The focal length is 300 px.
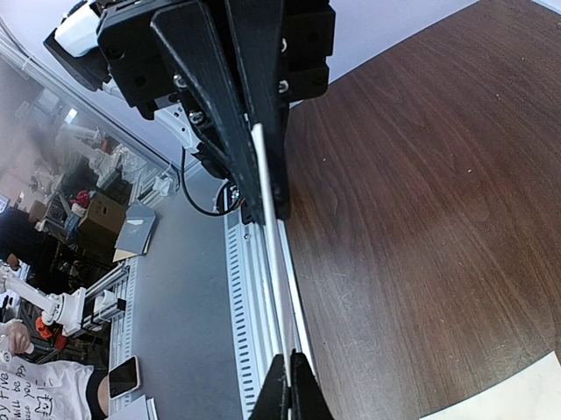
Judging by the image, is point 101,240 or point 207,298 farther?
point 101,240

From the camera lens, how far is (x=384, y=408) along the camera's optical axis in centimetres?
27.0

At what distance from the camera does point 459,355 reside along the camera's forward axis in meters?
0.254

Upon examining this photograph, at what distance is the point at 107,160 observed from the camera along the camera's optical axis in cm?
118.1

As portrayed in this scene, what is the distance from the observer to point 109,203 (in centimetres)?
267.9

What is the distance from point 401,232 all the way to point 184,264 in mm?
438

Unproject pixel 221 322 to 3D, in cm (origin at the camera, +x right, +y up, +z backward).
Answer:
(-10.5, -19.1, -46.3)

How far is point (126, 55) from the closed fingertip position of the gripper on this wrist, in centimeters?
13.0

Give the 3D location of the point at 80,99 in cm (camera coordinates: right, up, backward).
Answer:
(-49.0, 26.1, -56.3)

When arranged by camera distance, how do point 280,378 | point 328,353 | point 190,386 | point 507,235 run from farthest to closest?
1. point 190,386
2. point 328,353
3. point 507,235
4. point 280,378

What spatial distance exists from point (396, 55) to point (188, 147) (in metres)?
0.451

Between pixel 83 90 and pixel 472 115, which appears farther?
pixel 83 90

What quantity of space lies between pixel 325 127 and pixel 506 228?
1.206 feet

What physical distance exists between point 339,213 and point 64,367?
3.171 feet

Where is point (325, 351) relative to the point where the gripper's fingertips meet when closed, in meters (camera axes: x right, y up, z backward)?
(0.050, -0.128, -0.254)

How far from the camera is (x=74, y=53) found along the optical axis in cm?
29.2

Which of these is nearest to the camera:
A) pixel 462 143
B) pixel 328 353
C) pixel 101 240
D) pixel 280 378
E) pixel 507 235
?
pixel 280 378

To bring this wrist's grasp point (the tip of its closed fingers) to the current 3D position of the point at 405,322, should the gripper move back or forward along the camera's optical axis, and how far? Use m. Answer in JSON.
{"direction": "forward", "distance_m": 0.216}

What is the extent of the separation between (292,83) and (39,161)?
3.716 m

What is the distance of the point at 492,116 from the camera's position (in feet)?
1.155

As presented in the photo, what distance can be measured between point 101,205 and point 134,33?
3.060m

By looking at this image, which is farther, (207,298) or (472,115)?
(207,298)

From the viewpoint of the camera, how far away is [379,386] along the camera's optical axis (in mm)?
287

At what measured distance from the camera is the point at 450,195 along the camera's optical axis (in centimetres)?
34.6

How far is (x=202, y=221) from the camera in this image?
62.7cm

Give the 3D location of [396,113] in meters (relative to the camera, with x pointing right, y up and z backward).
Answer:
(0.189, 0.160, -0.462)

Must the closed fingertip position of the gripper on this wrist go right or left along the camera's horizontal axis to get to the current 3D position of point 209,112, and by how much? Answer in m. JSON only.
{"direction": "left", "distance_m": 0.023}
